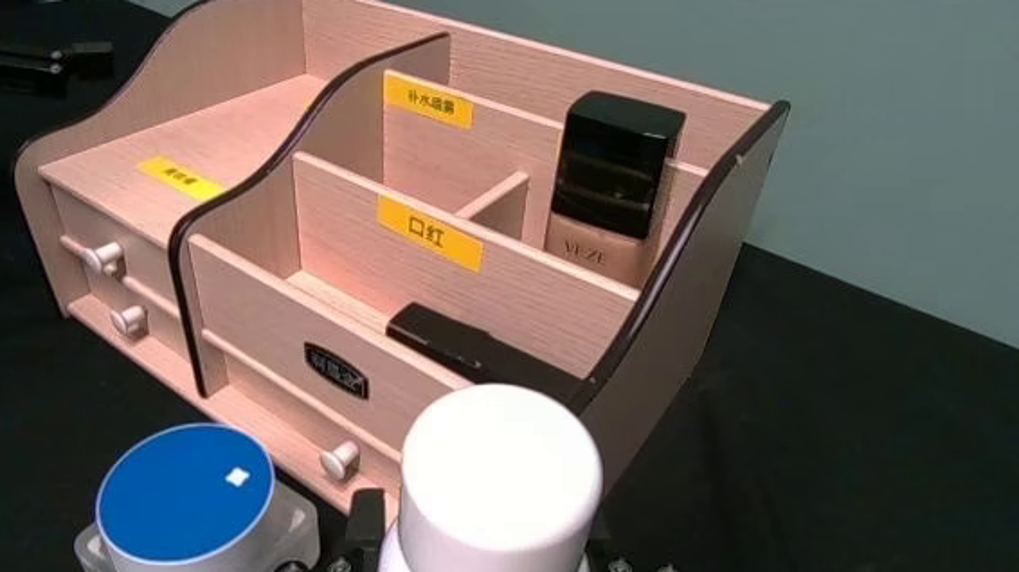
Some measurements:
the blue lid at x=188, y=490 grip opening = 0.053 metres
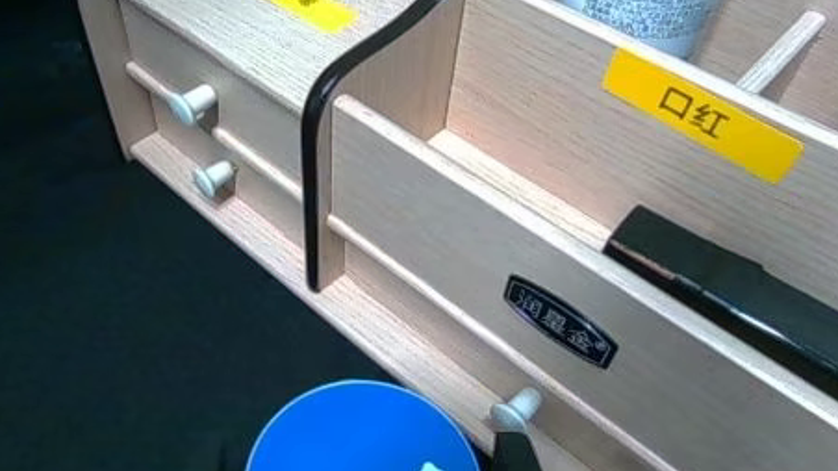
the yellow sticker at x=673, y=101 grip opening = 0.012 metres
